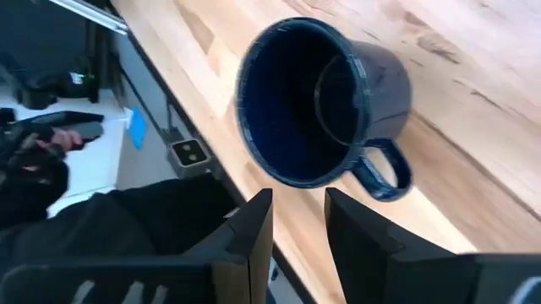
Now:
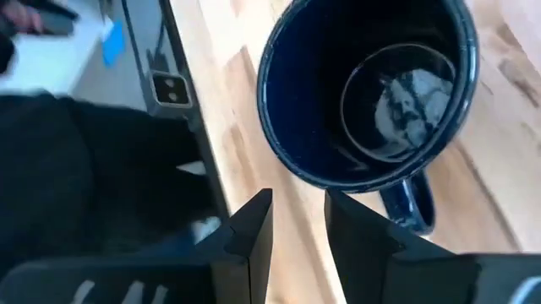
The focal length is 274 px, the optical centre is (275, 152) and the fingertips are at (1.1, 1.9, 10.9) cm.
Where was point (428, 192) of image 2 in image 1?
[402, 158]
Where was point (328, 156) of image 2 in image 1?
[314, 159]
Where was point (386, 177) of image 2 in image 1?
[343, 160]
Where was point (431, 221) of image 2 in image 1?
[409, 183]
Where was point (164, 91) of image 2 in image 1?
[184, 155]
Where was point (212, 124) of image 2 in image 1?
[231, 168]
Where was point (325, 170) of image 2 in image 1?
[312, 171]
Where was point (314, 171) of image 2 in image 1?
[302, 177]
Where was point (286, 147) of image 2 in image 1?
[276, 166]
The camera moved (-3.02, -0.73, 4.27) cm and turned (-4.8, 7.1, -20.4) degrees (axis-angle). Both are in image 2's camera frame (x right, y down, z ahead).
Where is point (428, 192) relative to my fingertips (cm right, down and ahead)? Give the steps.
Same point in image 1: (402, 158)
Lens distortion: small
Without the rotation = (402, 158) rotated by (4.8, -7.1, 20.4) degrees = (358, 172)
Disparity in x = 358 - 428 = -70 px
Pixels from centre = 358 - 275 = 83 px
Depth = (focal length * move right - pixels from centre * move ahead) / disparity = (274 * (-3.02) - 83 * 4.27) / (-70) = (-827.48 - 354.41) / (-70) = -1181.89 / (-70) = 16.9 cm
Right of the camera = (x - centre x) * depth / focal length = (428 - 275) * 16.9 / 274 = 9.4 cm
Down from the camera = (y - centre y) * depth / focal length = (192 - 152) * 16.9 / 274 = 2.5 cm
From the fingertips = (right, down, depth) - fingertips = (9.4, 2.5, 16.9) - (1.1, 1.9, 10.9) = (8.3, 0.6, 6.0) cm
Is that point where the fingertips would close? no
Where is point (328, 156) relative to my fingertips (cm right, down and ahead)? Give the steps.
Same point in image 1: (314, 159)
Lens distortion: small
Without the rotation = (314, 159) rotated by (4.8, -7.1, 20.4) degrees = (280, 144)
Disparity in x = 280 - 328 = -48 px
Pixels from centre = 280 - 275 = 5 px
Depth = (focal length * move right - pixels from centre * move ahead) / disparity = (274 * (-3.02) - 5 * 4.27) / (-48) = (-827.48 - 21.35) / (-48) = -848.83 / (-48) = 17.7 cm
Right of the camera = (x - centre x) * depth / focal length = (328 - 275) * 17.7 / 274 = 3.4 cm
Down from the camera = (y - centre y) * depth / focal length = (156 - 152) * 17.7 / 274 = 0.3 cm
From the fingertips = (right, down, depth) - fingertips = (3.4, 0.3, 17.7) - (1.1, 1.9, 10.9) = (2.3, -1.6, 6.8) cm
Is that point where the fingertips would close? no
